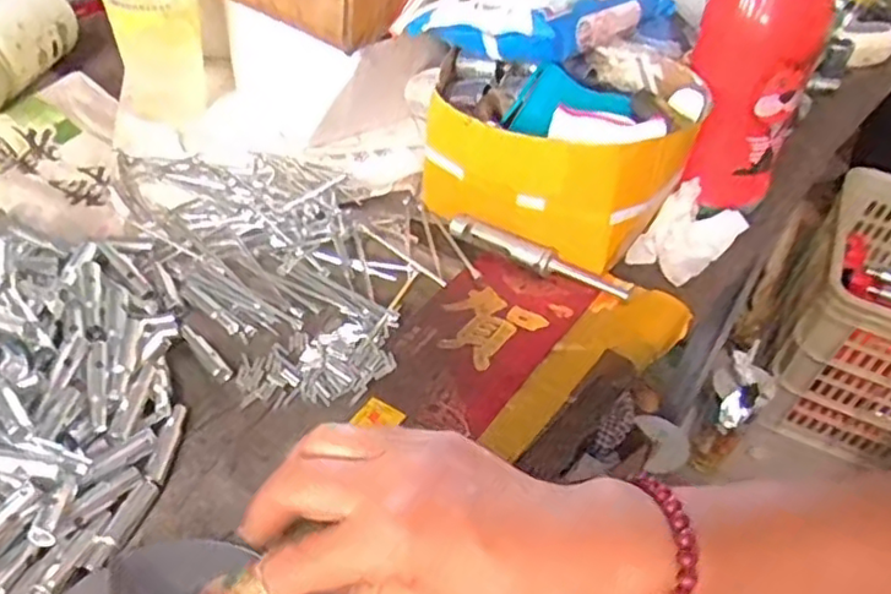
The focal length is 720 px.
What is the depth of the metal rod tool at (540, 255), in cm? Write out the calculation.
Edges: (446, 223), (629, 296)
True span parallel to the image plane ≈ 13.6 cm
Span in pixels = √((629 − 446)² + (296 − 223)²) = 197 px
Distance from the camera = focal length × true span / span in pixels = 720 × 13.6 / 197 = 49.7 cm
